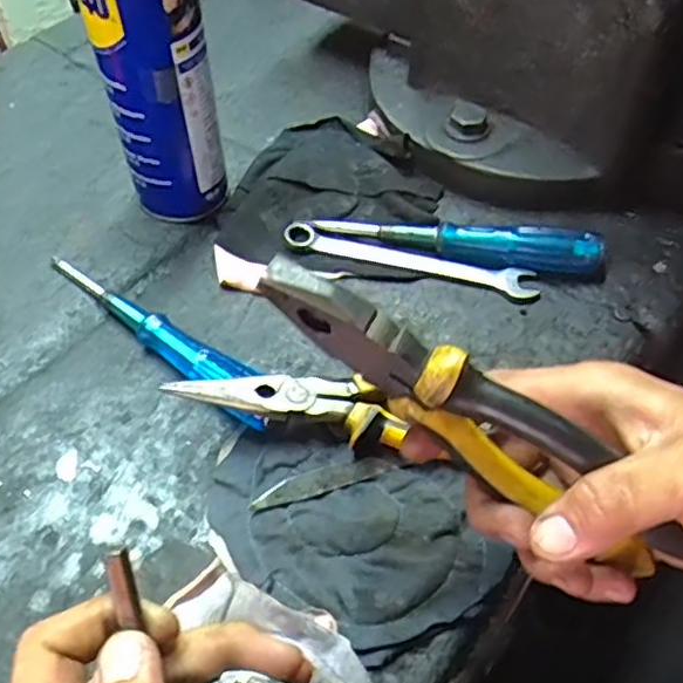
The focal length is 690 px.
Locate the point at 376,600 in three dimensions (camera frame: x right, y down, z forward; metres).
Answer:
(0.017, 0.123, 0.324)

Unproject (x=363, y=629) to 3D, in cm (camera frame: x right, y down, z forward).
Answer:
(1.0, 13.5, 32.0)

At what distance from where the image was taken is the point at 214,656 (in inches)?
9.49

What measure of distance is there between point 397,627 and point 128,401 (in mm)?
200

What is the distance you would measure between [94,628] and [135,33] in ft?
0.997

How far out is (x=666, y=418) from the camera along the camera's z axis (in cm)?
25.3

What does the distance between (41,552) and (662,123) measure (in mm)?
447

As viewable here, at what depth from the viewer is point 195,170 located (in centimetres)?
46.3

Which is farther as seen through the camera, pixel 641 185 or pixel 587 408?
pixel 641 185

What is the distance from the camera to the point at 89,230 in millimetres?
487

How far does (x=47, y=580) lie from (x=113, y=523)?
0.132 ft

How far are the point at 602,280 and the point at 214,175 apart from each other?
0.882 feet

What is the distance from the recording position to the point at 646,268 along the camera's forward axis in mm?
453

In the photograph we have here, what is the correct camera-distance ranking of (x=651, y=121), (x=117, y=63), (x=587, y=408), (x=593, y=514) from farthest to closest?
(x=651, y=121) → (x=117, y=63) → (x=587, y=408) → (x=593, y=514)

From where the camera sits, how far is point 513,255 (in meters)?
0.451

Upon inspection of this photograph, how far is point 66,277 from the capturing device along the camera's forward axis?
45.7cm

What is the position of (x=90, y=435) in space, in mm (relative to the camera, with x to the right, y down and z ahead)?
(-141, 53, 391)

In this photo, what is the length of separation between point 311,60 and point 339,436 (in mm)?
396

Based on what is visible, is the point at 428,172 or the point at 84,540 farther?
the point at 428,172

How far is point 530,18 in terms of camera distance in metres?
0.446

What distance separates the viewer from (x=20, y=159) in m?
0.539

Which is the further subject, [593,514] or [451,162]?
[451,162]

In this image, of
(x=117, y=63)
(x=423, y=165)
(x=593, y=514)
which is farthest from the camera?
(x=423, y=165)
